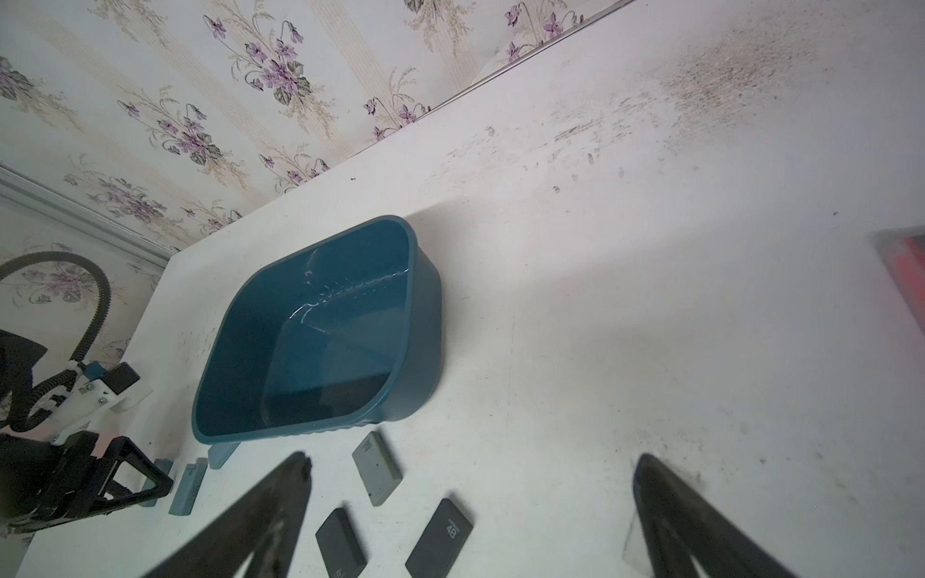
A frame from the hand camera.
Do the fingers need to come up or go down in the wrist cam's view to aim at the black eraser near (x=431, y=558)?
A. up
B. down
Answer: B.
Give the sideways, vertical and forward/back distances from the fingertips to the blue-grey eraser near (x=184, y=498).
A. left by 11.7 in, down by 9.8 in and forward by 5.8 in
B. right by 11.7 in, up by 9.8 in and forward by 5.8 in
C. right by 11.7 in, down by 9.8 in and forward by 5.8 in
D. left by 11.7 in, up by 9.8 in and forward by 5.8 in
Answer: A.
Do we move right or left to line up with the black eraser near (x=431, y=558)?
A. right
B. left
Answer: B.
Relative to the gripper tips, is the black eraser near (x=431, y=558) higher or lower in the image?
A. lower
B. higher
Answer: A.
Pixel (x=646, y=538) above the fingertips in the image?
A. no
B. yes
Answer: A.
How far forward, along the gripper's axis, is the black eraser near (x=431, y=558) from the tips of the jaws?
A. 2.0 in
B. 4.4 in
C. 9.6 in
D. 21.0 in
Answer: A.
